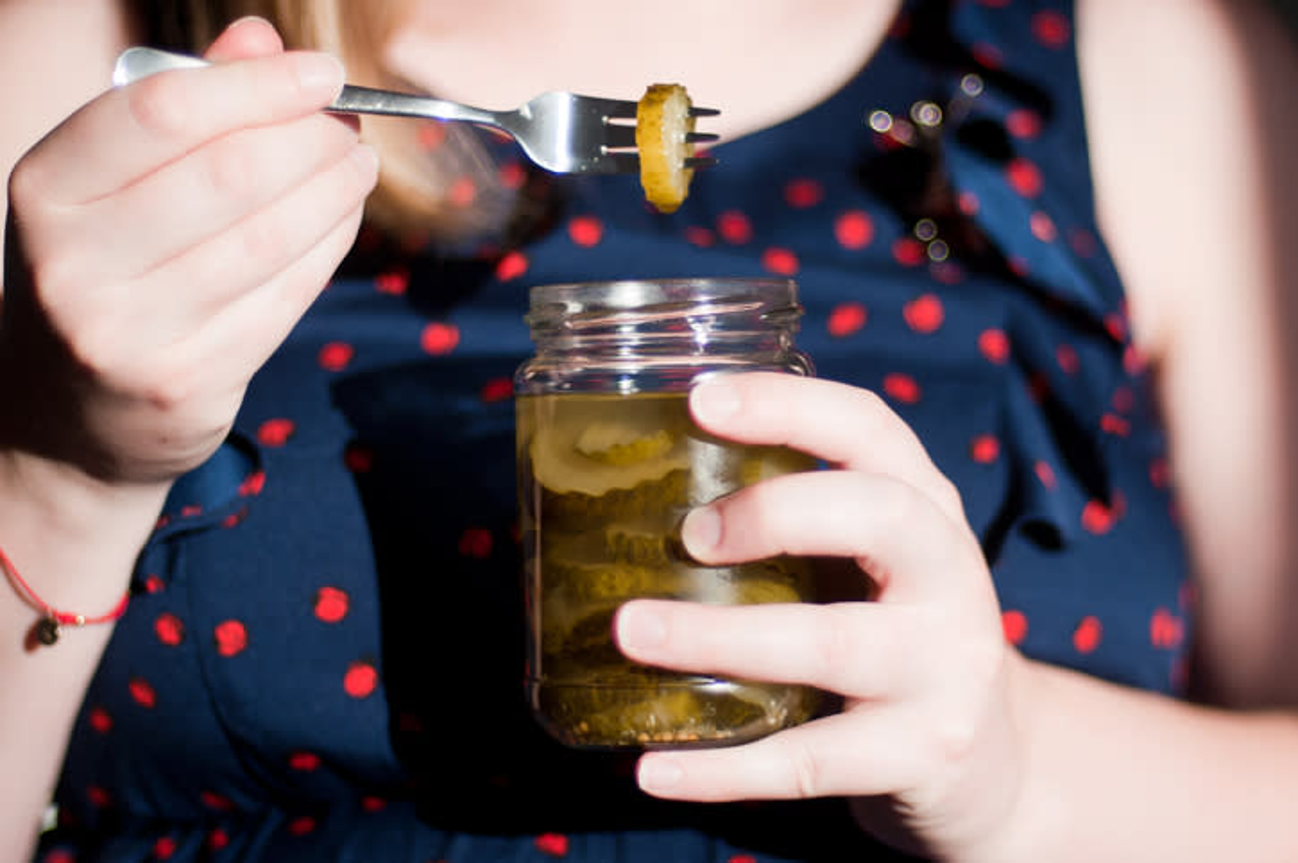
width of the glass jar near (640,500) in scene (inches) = 2.7
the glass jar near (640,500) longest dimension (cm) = 10.9
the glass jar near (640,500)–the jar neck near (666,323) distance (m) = 0.050
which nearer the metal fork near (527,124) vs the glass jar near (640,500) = glass jar
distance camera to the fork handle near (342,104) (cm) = 40.1
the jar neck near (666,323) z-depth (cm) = 41.1
